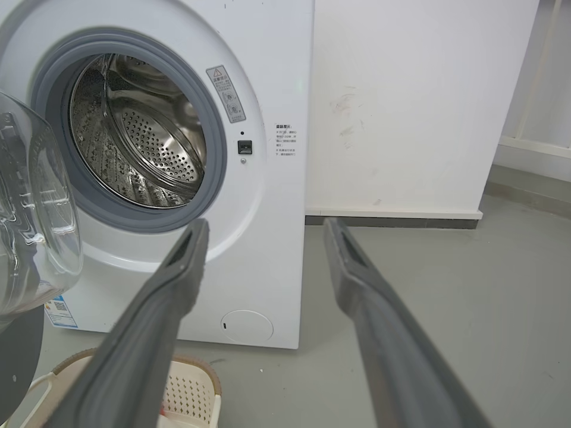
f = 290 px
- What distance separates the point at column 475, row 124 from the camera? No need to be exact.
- 98 cm
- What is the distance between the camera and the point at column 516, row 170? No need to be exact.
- 143 cm
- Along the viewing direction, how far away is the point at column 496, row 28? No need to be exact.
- 84 cm
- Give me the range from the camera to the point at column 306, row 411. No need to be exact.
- 57 cm
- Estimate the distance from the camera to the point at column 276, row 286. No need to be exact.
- 57 cm
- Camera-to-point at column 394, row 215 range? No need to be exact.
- 114 cm
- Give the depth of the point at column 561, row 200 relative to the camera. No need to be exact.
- 125 cm
